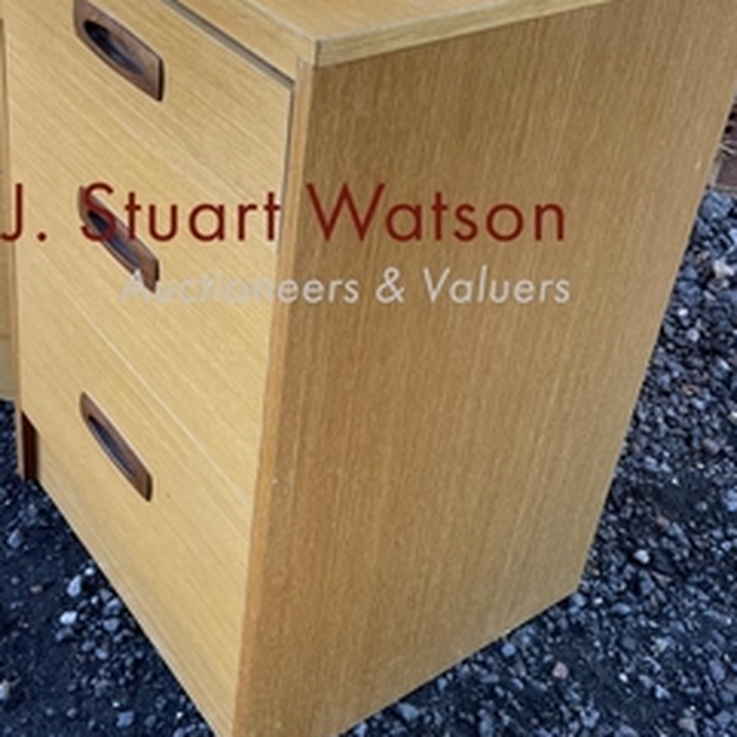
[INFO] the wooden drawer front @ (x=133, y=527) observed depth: 139 centimeters
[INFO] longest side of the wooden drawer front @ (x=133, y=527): 41 centimeters
